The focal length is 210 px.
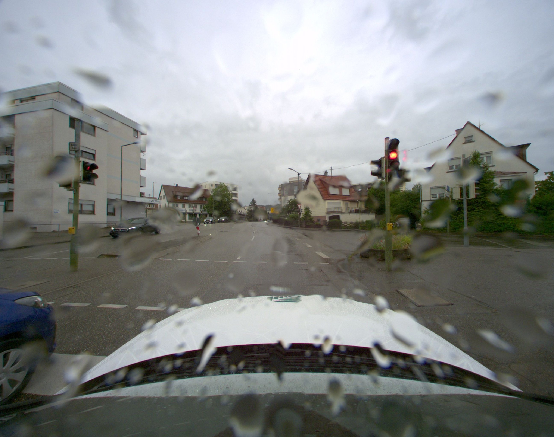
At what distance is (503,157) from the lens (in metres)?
19.3

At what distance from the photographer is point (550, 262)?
18.5ft

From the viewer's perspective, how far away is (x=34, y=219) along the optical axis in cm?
2035

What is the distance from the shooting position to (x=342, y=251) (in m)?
9.74

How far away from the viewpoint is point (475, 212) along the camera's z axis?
59.8 ft

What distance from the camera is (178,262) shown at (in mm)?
7019

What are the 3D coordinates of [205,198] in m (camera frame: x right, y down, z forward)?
(-28.70, -7.07, 79.41)

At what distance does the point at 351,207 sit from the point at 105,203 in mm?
34580

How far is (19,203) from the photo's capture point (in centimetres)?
2085

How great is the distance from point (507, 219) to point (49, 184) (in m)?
41.2

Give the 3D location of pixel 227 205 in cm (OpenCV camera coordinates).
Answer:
(-1872, -422, 7279)

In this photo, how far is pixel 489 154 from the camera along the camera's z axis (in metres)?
20.1

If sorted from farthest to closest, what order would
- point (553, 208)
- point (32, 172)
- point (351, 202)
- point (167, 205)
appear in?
1. point (167, 205)
2. point (351, 202)
3. point (32, 172)
4. point (553, 208)

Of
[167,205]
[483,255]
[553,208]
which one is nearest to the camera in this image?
[483,255]

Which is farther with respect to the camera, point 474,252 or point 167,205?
point 167,205

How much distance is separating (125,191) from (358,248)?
107 ft

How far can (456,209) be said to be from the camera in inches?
791

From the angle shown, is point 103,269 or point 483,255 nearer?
point 103,269

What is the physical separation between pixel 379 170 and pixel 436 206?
65.3 feet

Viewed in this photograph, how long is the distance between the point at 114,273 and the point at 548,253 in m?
14.0

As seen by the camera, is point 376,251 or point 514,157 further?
point 514,157

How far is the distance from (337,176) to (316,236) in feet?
82.5

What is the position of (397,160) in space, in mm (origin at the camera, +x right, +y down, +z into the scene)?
(2955, -1412, 5232)
